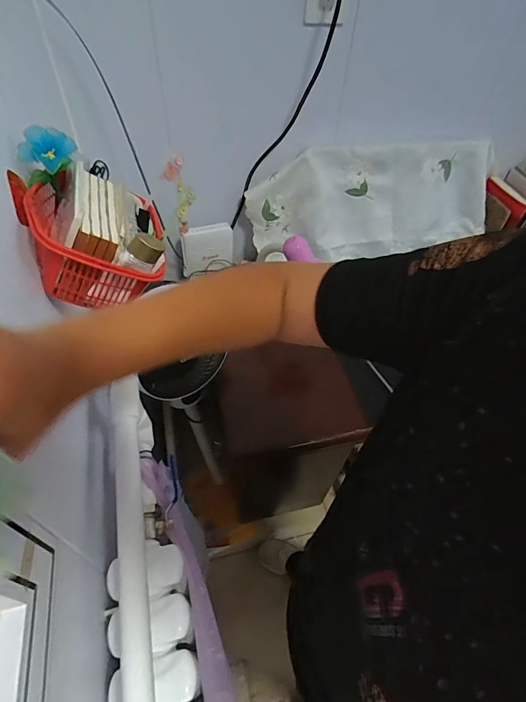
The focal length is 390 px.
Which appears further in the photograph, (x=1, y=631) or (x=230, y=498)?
(x=230, y=498)

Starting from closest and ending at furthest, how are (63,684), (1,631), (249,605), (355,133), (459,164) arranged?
(1,631)
(63,684)
(459,164)
(355,133)
(249,605)

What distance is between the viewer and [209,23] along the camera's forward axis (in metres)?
0.784

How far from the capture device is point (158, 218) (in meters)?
0.917

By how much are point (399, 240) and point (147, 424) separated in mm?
846

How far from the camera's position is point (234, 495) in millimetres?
1366

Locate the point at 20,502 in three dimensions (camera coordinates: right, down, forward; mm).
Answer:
(-336, 211, 548)

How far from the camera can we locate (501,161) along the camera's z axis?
112.1 centimetres

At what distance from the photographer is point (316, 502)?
1.409 m

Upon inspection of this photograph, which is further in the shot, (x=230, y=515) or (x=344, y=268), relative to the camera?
(x=230, y=515)

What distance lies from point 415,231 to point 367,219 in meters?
0.157

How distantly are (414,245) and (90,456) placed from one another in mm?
980

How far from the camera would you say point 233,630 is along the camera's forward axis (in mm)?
1258

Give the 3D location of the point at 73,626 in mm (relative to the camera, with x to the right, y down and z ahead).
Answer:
(-234, 340, 488)

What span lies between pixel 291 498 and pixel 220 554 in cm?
30.5

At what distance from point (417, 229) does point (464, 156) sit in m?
0.208

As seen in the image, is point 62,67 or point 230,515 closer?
point 62,67

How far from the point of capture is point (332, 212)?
1.029m

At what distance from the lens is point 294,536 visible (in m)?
1.401

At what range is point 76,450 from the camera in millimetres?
606

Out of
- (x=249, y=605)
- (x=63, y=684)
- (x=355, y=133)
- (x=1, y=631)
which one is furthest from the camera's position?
(x=249, y=605)

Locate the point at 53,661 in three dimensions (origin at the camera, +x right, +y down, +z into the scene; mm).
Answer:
(-239, 354, 451)

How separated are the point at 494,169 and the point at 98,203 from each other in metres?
1.135
